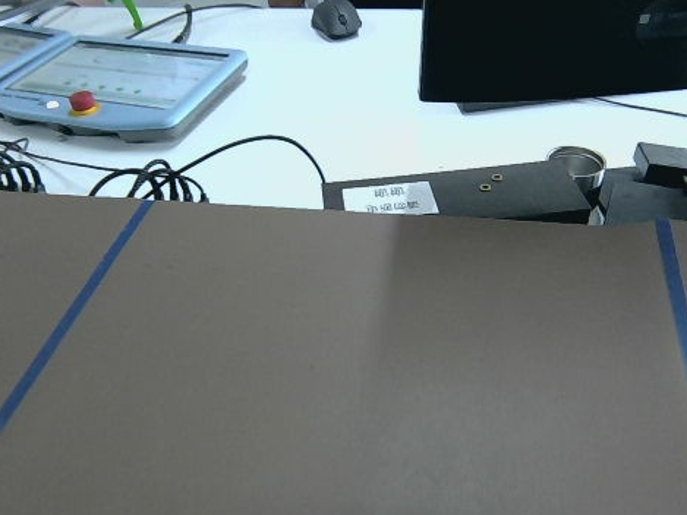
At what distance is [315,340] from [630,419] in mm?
192

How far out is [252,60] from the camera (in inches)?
39.35

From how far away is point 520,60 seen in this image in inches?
22.04

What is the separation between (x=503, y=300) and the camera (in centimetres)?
45.3

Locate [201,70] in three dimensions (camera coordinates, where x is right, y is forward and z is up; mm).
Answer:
(-192, 918, 253)

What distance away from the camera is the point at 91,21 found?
1112 mm

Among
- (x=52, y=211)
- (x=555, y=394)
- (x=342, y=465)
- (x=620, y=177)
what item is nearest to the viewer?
(x=342, y=465)

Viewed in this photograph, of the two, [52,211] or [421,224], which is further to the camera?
[52,211]

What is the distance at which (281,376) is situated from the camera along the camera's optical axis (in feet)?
1.365

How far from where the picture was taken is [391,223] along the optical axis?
1.712 feet

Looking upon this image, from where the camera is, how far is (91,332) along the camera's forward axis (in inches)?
17.89

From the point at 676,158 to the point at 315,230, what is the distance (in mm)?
385

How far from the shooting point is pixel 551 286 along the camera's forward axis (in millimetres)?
460

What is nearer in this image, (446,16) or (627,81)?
(446,16)

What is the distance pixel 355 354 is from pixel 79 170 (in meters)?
0.503

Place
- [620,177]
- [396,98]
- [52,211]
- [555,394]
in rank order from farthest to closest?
[396,98] > [620,177] > [52,211] > [555,394]

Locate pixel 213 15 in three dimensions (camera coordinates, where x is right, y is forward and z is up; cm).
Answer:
(-22.0, 114.5, 41.0)

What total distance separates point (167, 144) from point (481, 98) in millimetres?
409

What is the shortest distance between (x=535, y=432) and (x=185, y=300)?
0.246 meters

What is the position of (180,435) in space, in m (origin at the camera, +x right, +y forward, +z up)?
(-0.092, 0.388, -0.101)

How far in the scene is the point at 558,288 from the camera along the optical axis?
0.457 metres

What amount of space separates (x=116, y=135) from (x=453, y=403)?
0.613m

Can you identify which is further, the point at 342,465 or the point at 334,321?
the point at 334,321
